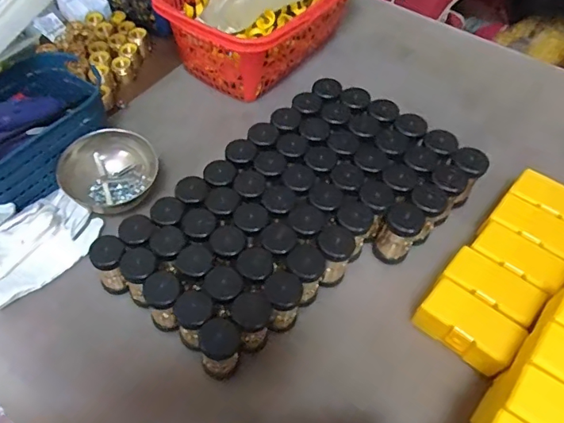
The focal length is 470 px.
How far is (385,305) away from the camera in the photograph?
1.611ft

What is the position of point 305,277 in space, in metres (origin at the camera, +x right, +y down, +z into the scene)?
(0.020, 0.060, 0.435)

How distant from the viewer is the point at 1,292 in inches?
17.61

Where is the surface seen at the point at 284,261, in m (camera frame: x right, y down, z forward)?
(0.001, 0.047, 0.443)

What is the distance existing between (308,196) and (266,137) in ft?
0.294

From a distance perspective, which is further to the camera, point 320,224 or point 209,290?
point 320,224

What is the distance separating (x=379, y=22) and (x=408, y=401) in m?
0.593

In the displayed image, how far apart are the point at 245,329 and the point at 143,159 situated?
0.263 meters

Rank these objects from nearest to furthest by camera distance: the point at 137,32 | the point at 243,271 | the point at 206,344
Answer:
the point at 206,344
the point at 243,271
the point at 137,32

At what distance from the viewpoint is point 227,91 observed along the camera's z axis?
0.634 m

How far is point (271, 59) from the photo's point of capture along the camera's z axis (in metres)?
0.600

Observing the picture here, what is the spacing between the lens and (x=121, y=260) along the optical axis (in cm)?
42.7

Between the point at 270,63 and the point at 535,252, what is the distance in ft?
1.186

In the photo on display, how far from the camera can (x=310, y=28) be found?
610mm

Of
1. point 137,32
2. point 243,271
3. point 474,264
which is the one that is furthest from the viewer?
point 137,32

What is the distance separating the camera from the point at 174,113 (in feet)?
1.991

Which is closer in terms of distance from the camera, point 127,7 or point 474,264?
point 474,264

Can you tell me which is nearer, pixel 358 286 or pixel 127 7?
pixel 358 286

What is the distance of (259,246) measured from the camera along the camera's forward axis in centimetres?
44.9

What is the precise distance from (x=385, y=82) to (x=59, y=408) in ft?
1.805

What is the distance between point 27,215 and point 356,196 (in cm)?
35.4

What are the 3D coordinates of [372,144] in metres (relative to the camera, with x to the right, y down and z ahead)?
(0.094, -0.072, 0.529)

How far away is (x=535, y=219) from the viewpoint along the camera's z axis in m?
0.518
